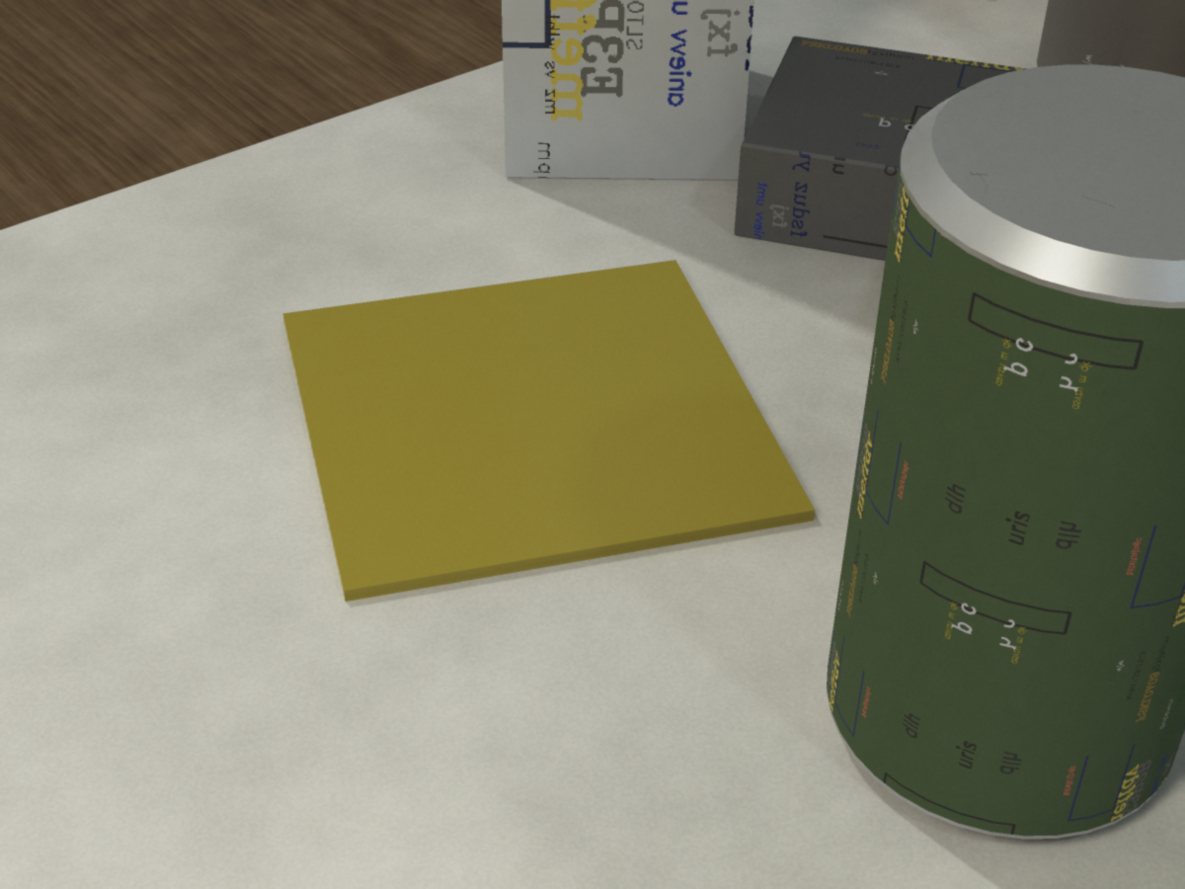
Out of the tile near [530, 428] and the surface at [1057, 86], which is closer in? the surface at [1057, 86]
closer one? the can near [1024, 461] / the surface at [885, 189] the can near [1024, 461]
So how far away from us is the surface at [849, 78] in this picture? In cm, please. 47.3 cm
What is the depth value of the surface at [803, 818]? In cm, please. 30.8 cm
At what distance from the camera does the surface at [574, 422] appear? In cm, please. 39.2 cm
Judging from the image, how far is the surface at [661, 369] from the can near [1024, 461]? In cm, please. 16.6 cm
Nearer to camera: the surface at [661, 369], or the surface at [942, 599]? the surface at [942, 599]
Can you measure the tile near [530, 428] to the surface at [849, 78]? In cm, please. 15.4 cm
